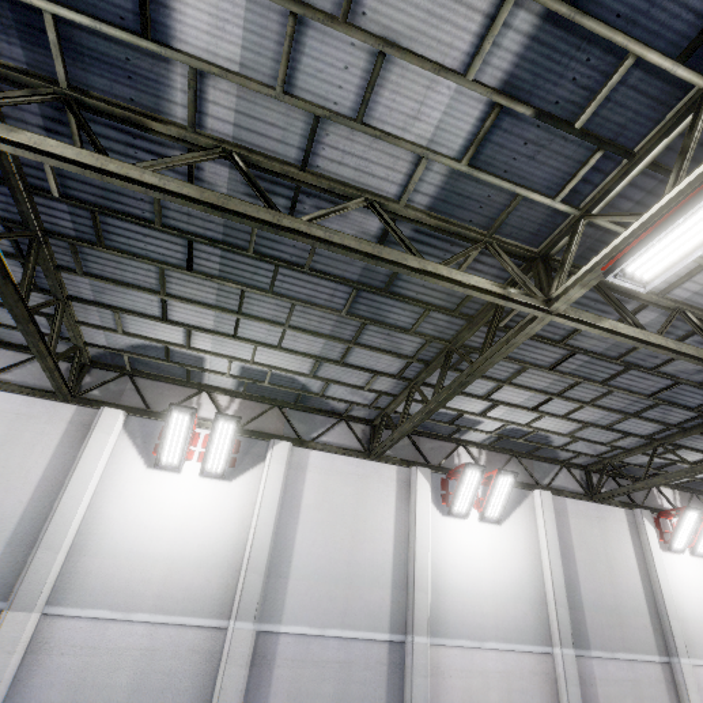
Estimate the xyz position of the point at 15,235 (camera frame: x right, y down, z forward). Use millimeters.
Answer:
(-4937, -1739, 6717)

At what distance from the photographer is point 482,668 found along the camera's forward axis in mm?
10666

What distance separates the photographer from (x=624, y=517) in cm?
1387

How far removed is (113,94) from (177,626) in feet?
31.4

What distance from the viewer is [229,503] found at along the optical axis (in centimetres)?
1076

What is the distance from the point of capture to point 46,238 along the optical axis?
24.9 ft

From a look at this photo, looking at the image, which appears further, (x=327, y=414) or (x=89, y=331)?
(x=327, y=414)

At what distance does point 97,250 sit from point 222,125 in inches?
149

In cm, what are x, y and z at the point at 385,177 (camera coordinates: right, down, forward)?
(47, -237, 572)

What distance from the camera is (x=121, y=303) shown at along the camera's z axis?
29.8 feet

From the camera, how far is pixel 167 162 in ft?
16.9

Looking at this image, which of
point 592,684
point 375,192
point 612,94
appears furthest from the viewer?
point 592,684

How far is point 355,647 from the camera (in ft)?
33.3

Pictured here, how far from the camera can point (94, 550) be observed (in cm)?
965

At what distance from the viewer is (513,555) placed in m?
12.2

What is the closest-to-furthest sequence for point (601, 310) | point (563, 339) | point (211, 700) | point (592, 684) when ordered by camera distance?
point (601, 310) → point (563, 339) → point (211, 700) → point (592, 684)

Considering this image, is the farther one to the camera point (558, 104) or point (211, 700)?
point (211, 700)

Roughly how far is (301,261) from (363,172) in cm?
214

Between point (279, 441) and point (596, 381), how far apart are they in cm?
784

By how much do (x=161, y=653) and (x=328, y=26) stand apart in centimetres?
1095

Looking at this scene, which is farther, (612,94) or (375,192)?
(375,192)

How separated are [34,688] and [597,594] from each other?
1318 cm

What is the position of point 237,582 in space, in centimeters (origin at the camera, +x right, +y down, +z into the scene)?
(-244, 501, 1008)
